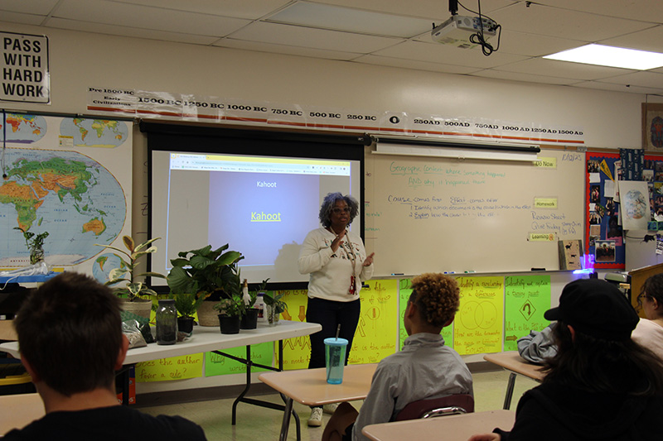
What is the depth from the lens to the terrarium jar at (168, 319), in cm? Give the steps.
Edge pixels: (166, 299), (166, 345)
Real size parallel to the image plane ≈ 23.6 cm
Apparent size = 345 - 299 = 46 px
Focal length ≈ 580 px
Distance from the camera = focal length * real size / apparent size = 580 * 23.6 / 46 = 297.6 cm
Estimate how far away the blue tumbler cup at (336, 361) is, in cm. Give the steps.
Edge pixels: (336, 337), (336, 384)
Real size parallel to the image plane ≈ 21.0 cm
Apparent size = 384 - 337 = 47 px
Distance from the camera = focal length * real size / apparent size = 580 * 21.0 / 47 = 259.1 cm
